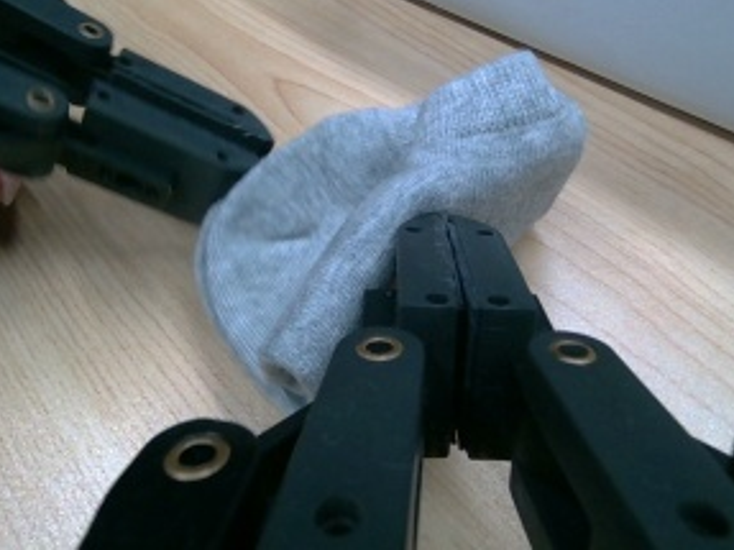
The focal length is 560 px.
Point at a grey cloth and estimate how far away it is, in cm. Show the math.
Pixel: (469, 154)
Opposite edges: (221, 330), (544, 79)
Size in pixels = sqrt((544 - 221)^2 + (330 - 79)^2) = 409 px
Actual size ≈ 7.2 cm
Distance from the camera = focal length * actual size / size in pixels = 560 * 7.2 / 409 = 9.9 cm
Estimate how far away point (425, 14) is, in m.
0.214
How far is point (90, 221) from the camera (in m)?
0.161
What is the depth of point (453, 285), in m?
0.077
